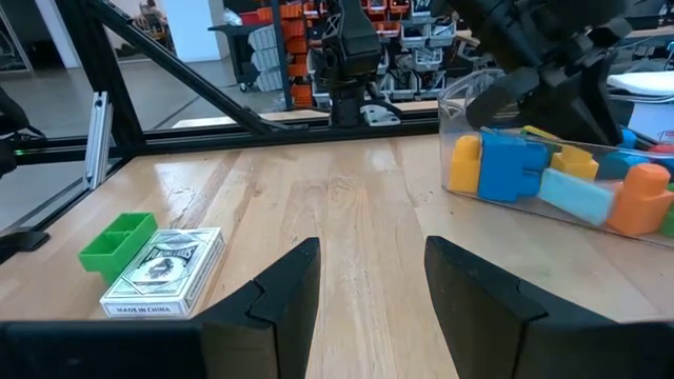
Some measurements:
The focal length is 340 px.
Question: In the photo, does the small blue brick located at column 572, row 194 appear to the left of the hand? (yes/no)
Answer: No.

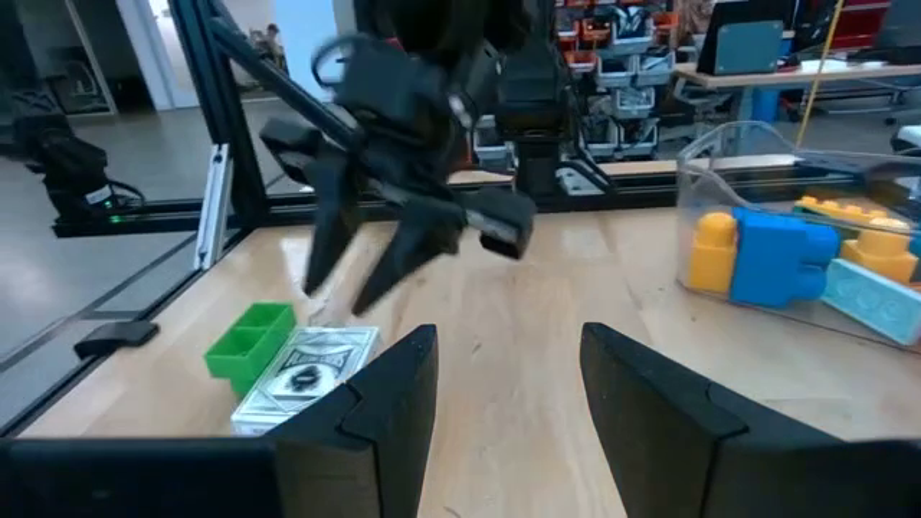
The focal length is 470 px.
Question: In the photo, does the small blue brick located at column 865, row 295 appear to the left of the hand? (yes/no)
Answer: No.

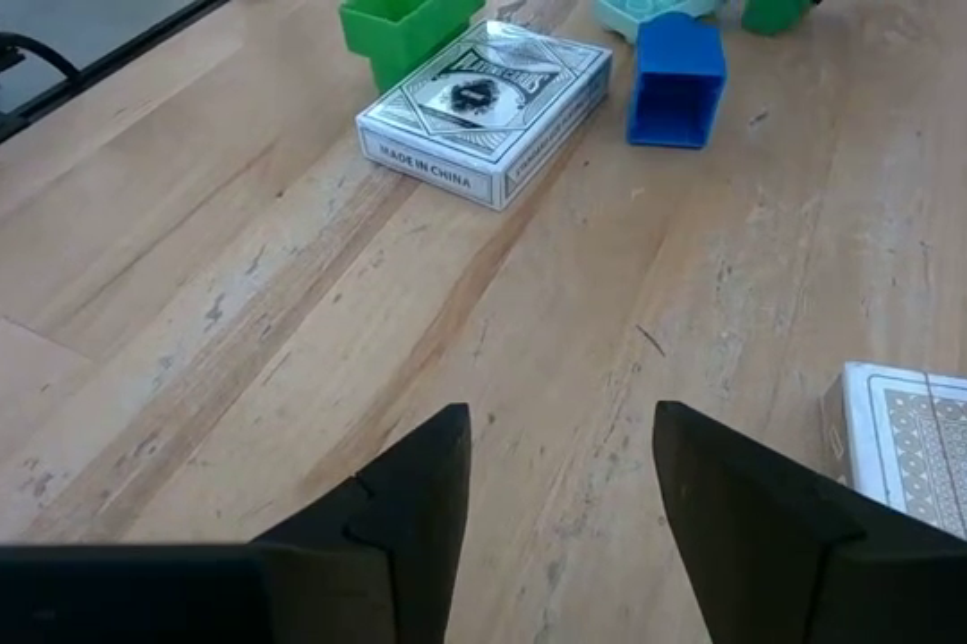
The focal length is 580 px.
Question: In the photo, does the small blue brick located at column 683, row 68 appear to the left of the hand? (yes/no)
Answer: No.

